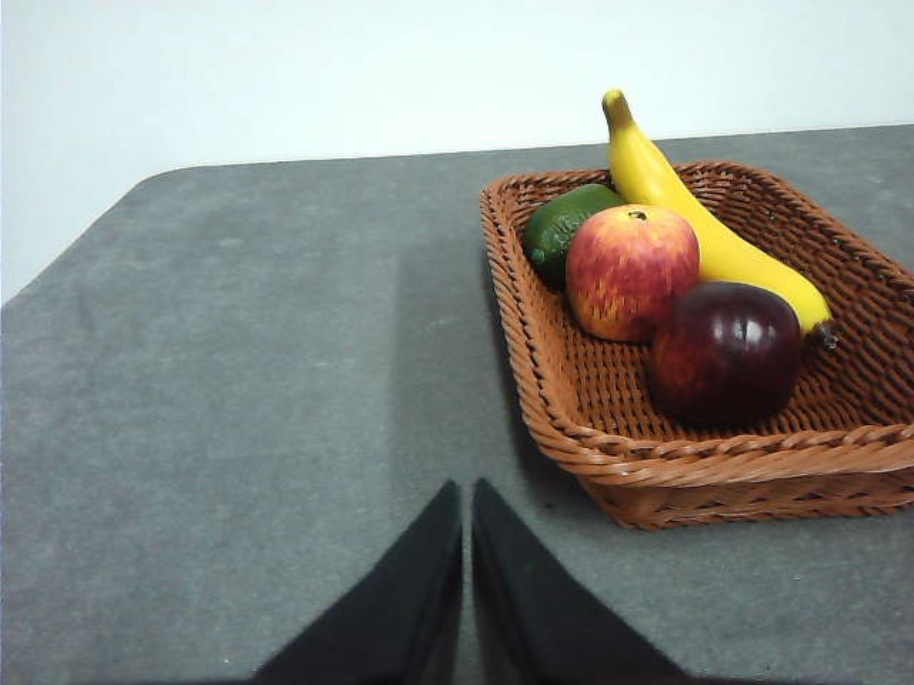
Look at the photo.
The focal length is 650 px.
- Which way should the gripper move sideways to bump into the dark maroon plum, left or right, from the camera's view?
A: left
B: right
- B
- With view-space z negative in front of the camera, would the banana or the dark maroon plum have a z of greater magnitude? Choose the banana or the dark maroon plum.
A: the banana
B: the dark maroon plum
- A
- If this picture were rotated 90 degrees clockwise, which of the banana or the dark maroon plum would be further left?
A: the dark maroon plum
B: the banana
- A
- Which of the banana or the dark maroon plum would a ball rolled straight from the camera at constant speed take longer to hit, if aimed at each in turn?
A: the dark maroon plum
B: the banana
- B
- To tow the basket at <833, 455> toward the nearer side edge of the picture, do you pull it right?
A: yes
B: no
- A
